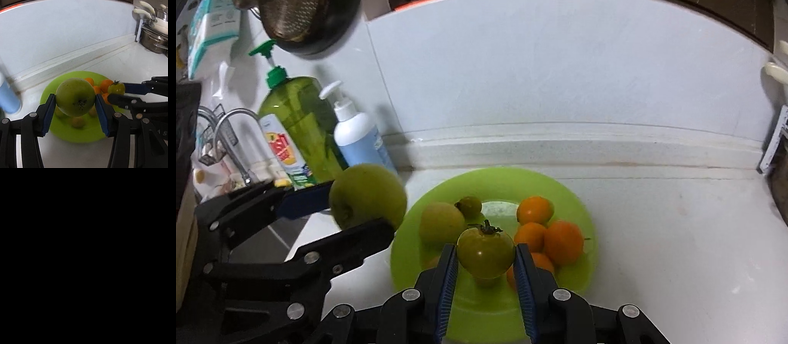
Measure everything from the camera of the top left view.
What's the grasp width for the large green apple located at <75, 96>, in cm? 4.6 cm
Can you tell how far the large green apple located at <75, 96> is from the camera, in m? 0.101 m
